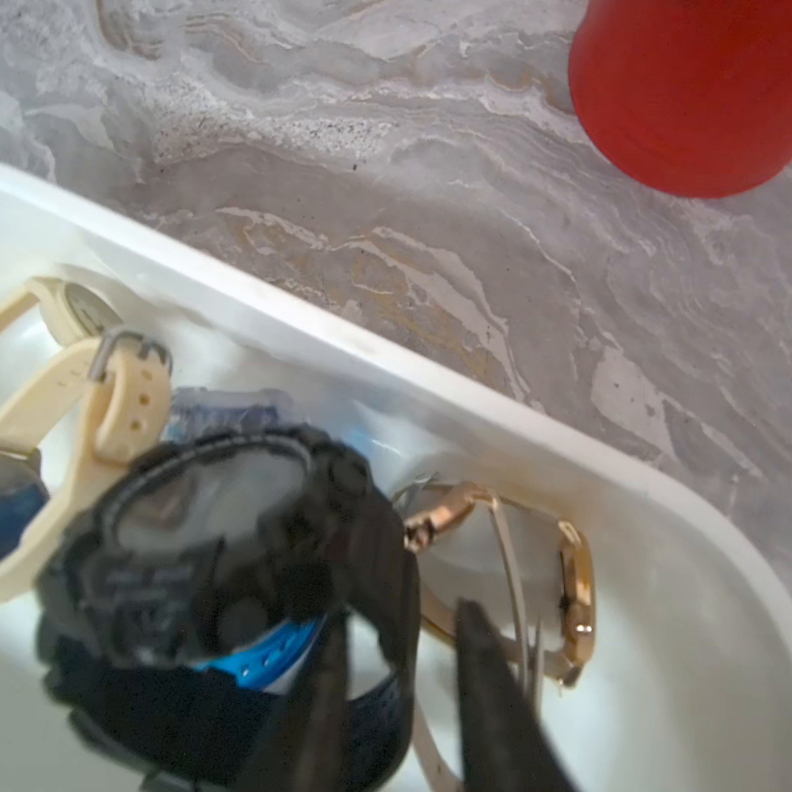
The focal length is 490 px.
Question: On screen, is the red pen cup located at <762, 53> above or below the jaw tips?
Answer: above

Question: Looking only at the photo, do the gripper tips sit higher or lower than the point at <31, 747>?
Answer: higher

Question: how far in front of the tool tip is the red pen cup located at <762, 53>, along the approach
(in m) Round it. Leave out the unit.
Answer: 0.08

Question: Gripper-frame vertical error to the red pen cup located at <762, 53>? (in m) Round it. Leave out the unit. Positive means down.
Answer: -0.10

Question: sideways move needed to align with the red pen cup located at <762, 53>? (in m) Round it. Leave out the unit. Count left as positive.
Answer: -0.09

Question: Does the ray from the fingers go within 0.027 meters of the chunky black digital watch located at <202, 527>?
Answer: nope

